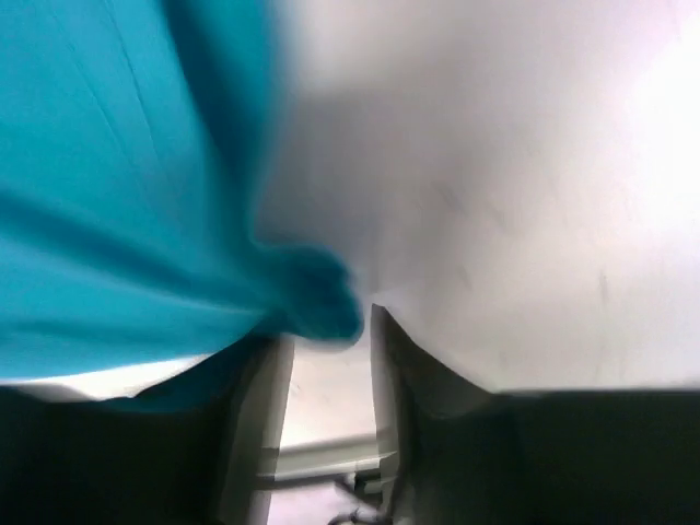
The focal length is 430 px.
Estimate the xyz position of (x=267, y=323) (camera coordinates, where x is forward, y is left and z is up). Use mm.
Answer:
(123, 24, -16)

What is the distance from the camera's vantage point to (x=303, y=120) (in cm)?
10.4

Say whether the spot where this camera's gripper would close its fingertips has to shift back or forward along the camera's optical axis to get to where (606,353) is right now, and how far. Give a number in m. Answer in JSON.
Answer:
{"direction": "forward", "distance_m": 0.032}

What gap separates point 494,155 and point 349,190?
40 millimetres

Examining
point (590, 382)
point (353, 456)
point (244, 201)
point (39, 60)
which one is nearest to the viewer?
point (39, 60)

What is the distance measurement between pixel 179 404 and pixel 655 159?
0.426 ft

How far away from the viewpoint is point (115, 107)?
0.10 metres

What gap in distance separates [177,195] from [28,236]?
4.7cm

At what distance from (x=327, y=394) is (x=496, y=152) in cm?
13.1

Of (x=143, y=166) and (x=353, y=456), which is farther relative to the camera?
(x=353, y=456)

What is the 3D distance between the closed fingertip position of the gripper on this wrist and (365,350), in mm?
31

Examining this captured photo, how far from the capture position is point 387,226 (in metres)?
0.13

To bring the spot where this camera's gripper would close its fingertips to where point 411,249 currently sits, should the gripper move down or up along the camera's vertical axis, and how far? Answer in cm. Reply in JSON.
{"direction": "up", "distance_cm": 2.2}

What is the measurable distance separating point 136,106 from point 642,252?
0.15 meters

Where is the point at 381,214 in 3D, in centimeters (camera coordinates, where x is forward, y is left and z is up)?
(12.5, -0.9, 1.5)

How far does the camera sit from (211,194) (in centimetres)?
11.5

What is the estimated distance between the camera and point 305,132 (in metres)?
0.11

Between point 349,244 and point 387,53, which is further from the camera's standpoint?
point 349,244

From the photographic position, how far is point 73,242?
0.400ft

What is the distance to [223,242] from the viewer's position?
126mm

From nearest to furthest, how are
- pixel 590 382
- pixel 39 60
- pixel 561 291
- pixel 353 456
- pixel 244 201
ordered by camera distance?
pixel 39 60 < pixel 244 201 < pixel 561 291 < pixel 590 382 < pixel 353 456

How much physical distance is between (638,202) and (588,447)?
120 millimetres

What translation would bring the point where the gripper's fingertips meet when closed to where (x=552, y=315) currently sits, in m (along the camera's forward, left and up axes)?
(0.012, -0.083, -0.002)

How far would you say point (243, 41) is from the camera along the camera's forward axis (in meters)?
0.09

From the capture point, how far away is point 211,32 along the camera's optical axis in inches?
3.43

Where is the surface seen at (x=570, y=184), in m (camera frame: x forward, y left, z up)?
(0.120, -0.062, 0.023)
